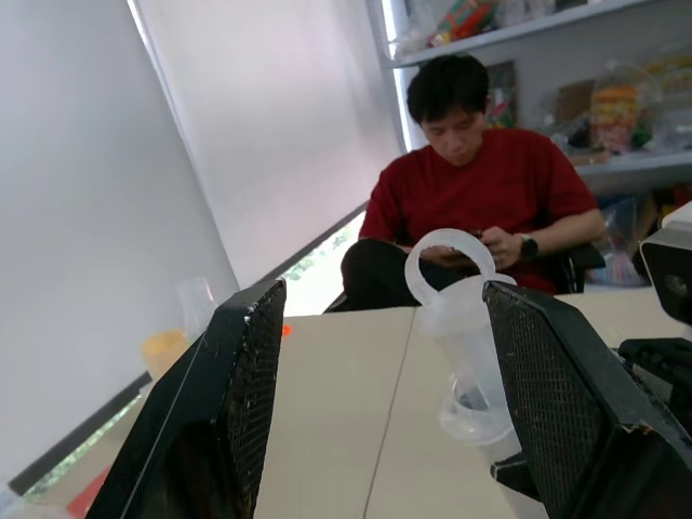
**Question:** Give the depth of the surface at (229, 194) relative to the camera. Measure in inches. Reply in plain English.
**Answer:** From where the picture was taken, the surface at (229, 194) is about 41 inches away.

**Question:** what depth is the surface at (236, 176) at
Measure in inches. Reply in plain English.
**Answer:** The surface at (236, 176) is at a depth of 42 inches.

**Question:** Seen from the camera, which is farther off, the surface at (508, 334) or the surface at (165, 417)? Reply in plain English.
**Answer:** Between the surface at (508, 334) and the surface at (165, 417), the greater distance from the camera belongs to the surface at (508, 334).

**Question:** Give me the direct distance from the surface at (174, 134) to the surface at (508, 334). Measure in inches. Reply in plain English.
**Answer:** The surface at (174, 134) and the surface at (508, 334) sit about 38 inches from each other.

